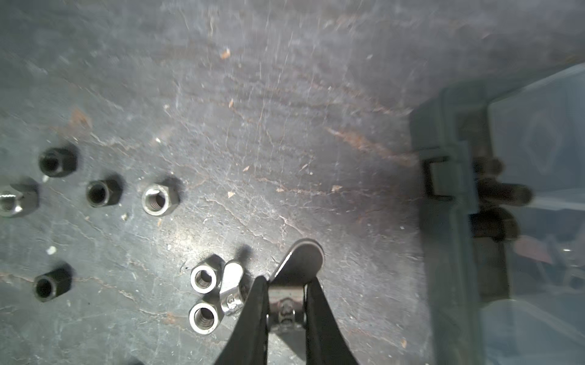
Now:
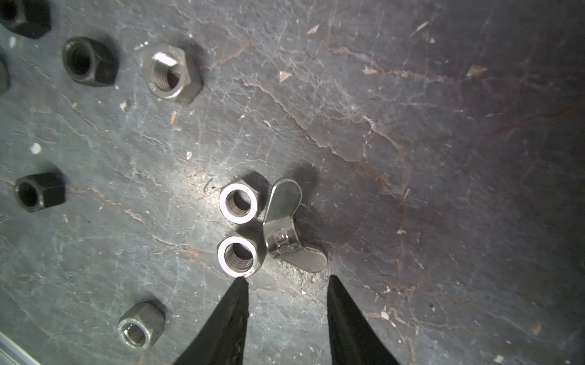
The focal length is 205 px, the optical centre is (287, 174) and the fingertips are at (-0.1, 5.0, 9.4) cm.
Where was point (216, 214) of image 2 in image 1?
[188, 287]
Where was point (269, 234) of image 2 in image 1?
[223, 299]
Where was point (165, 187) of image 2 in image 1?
[151, 271]
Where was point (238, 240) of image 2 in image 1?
[203, 305]
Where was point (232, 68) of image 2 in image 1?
[198, 191]
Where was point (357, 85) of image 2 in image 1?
[273, 198]
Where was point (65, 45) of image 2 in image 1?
[89, 185]
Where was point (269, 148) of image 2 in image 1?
[223, 238]
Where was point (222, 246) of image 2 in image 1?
[192, 311]
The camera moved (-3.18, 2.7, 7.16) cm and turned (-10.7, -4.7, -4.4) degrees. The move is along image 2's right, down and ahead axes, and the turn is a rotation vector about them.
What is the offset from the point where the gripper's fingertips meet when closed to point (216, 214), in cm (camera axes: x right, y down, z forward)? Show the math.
Same point in image 1: (188, 287)
Lens distortion: small, but non-square pixels can throw off triangulation
Estimated depth ≈ 12.2 cm
Right of the camera ≈ -4.2 cm
Down from the camera ≈ 2.2 cm
From the fingertips = (right, down, depth) - fingertips = (-4.2, 2.2, 12.2) - (-0.1, 5.0, 9.4) = (-4.1, -2.8, 2.8) cm
If I closed now, would that point be between the fingertips? no
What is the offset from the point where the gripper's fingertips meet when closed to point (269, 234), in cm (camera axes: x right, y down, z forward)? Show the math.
Same point in image 1: (223, 299)
Lens distortion: small
With the camera's turn undone = (223, 299) rotated by (10.7, 4.7, 4.4) degrees = (239, 245)
Shift in x = 239 - 269 = -30 px
Pixels from centre = 239 - 287 = -48 px
Depth = (focal length × move right - pixels from centre × move ahead) / shift = (205 × (-3.18) - (-48) × 7.16) / (-30) = (-651.9 - (-343.68)) / (-30) = -308.22 / (-30) = 10.3 cm
Right of the camera ≈ -0.9 cm
Down from the camera ≈ 2.8 cm
From the fingertips = (right, down, depth) - fingertips = (-0.9, 2.8, 10.3) - (-0.1, 5.0, 9.4) = (-0.8, -2.2, 0.9) cm
If I closed now, would that point be between the fingertips? no
